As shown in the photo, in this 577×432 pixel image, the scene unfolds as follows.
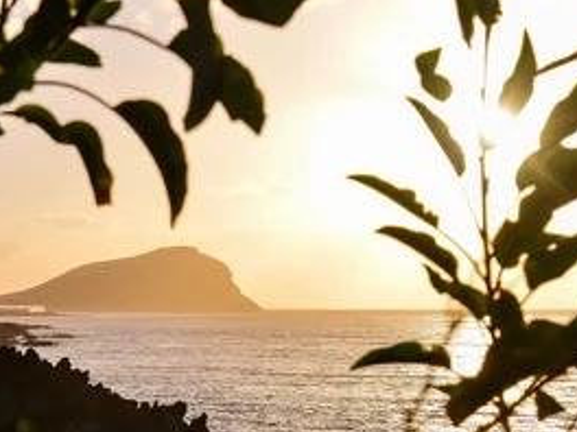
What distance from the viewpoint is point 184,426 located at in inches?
1398

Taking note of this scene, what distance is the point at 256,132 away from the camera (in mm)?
1211

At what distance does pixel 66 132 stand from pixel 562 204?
1.98 ft

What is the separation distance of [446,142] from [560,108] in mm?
412

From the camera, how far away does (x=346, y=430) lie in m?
67.5

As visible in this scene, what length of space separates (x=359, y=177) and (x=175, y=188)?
1.70 ft

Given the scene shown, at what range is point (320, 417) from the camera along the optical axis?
2896 inches

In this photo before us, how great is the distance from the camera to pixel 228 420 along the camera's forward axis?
231 ft

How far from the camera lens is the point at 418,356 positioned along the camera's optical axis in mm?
1676

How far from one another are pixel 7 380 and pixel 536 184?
27.8 metres

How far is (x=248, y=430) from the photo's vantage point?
65443 millimetres

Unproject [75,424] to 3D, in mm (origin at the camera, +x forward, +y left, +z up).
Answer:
(30595, 5976, -5854)

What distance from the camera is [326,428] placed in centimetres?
6813

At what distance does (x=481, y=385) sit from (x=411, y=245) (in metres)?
0.45

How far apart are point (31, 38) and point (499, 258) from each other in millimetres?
672

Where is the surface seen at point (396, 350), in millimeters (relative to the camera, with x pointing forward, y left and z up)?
(1619, -157, -196)

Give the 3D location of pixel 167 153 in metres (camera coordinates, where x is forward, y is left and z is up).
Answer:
(1.25, 0.14, 0.07)

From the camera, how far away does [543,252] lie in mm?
1488
